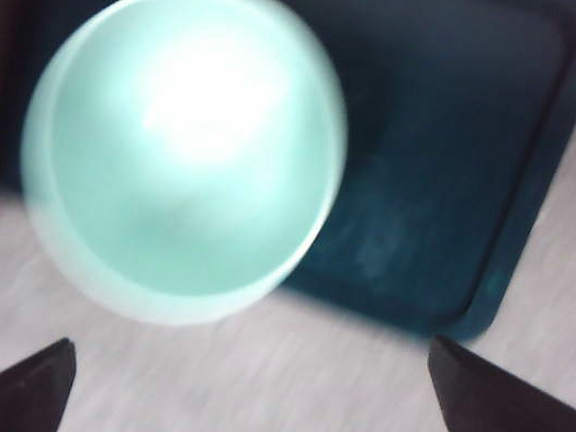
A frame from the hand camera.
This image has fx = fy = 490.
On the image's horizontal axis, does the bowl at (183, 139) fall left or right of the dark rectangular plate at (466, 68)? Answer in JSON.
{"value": "left"}
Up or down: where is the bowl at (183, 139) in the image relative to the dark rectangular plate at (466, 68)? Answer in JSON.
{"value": "down"}
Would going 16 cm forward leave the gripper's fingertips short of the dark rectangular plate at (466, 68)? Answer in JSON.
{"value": false}
